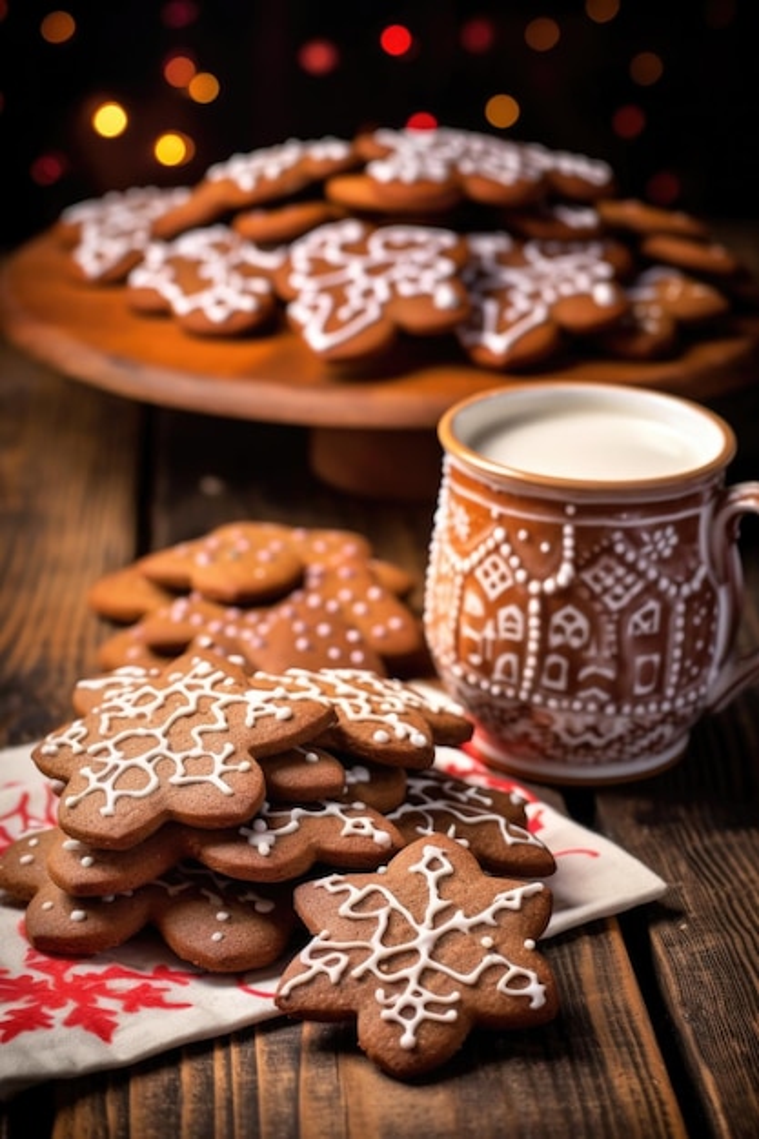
**Question:** The stack of gingerbread cookie at pixel (264, 601) and the star-shaped gingerbread cookie at pixel (172, 750): which one is nearer to the camera?
**Answer:** star-shaped gingerbread cookie

**Question:** how far away is the snowflake-shaped gingerbread cookie at pixel (235, 846) from the camera in this shot
I need it in mm. Digits only.
**Answer:** 557

**Question:** How far off is the spot at (355, 956) from whoever took this picture in mm? Digits only.
**Answer:** 544

**Question:** Do you think the spot at (495, 608) or the spot at (503, 936) is closer to the camera?
**Answer:** spot at (503, 936)

